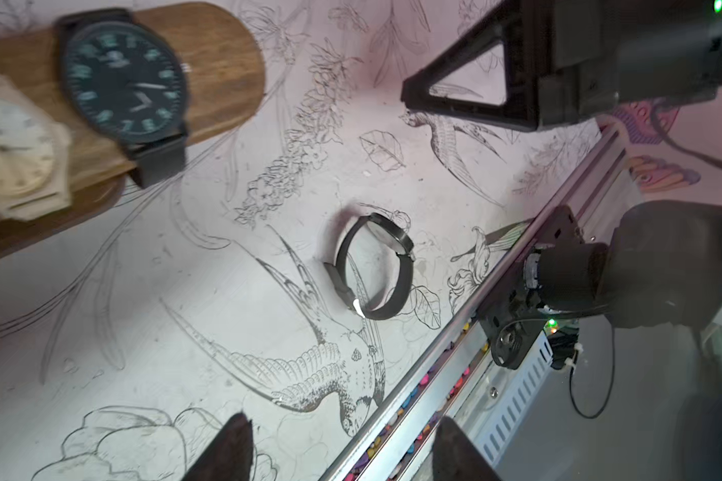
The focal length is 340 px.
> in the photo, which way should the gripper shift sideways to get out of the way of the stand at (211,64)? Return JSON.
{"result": "right"}
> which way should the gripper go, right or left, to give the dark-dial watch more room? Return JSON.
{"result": "right"}
